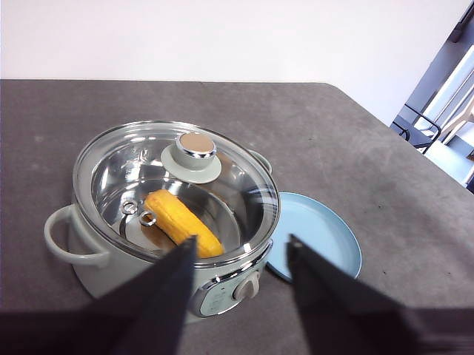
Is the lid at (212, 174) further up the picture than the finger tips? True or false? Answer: True.
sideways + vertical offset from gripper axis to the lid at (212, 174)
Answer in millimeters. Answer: In the gripper's own frame, pointing the fingers straight at the lid at (212, 174) calls for a shift of 34 mm to the left and 57 mm down.
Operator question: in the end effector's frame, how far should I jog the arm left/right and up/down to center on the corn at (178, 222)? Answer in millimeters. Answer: In gripper coordinates, pointing the fingers straight at the corn at (178, 222) calls for a shift of 80 mm to the left and 126 mm down.
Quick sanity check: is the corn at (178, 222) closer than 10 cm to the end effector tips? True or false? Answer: false
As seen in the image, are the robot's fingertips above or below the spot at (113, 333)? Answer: In the image, the robot's fingertips are above the spot at (113, 333).
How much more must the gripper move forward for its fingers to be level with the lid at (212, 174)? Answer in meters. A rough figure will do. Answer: That'd be 0.25 m.
